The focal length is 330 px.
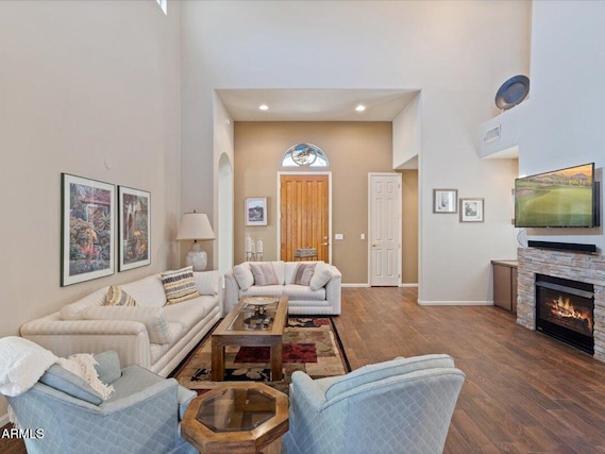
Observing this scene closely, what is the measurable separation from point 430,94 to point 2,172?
219 inches

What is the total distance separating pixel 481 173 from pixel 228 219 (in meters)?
4.79

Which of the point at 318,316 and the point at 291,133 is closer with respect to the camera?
the point at 318,316

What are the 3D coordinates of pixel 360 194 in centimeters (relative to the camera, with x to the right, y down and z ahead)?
(128, -72, 716)

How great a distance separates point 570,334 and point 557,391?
1358 millimetres

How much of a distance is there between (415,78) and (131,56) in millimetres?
4222

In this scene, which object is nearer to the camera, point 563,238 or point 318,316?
point 563,238

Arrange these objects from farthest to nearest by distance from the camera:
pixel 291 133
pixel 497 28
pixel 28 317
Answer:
pixel 291 133 → pixel 497 28 → pixel 28 317

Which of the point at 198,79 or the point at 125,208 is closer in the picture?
the point at 125,208

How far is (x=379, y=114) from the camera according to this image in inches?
260

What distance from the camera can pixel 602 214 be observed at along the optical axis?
323cm

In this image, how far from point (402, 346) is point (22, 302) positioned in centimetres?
350

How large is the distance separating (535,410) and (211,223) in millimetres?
4646

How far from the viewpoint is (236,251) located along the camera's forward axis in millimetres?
7049

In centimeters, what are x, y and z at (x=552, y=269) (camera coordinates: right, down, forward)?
(297, 50, 386)

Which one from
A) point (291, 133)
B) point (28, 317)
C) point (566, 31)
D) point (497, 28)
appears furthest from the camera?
point (291, 133)

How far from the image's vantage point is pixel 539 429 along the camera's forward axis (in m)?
2.17

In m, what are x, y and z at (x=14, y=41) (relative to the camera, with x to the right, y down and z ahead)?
(-2.09, -1.34, 2.42)

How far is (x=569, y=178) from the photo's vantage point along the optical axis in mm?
3556

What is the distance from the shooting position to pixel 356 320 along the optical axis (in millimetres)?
4645

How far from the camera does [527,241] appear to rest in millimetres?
4241

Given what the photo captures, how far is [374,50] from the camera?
543 centimetres

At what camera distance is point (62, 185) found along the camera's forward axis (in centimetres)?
286
